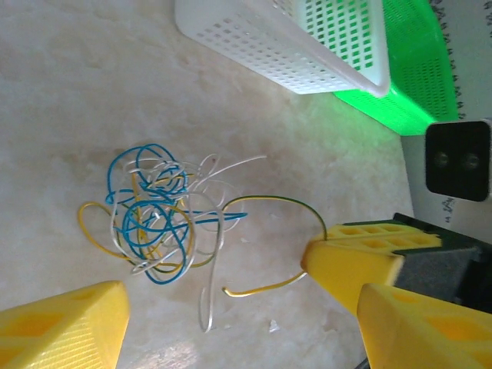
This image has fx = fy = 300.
<question>Estimate the distance between the camera and the white basket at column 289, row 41.
[a] 50 centimeters [b] 24 centimeters</question>
<answer>b</answer>
<question>Is the gripper more to the left than the white basket is?
[a] Yes [b] No</question>
<answer>a</answer>
<question>On the wrist camera, does the arm need to shift up or down to be pointed dead at the white basket?
[a] down [b] up</question>
<answer>b</answer>
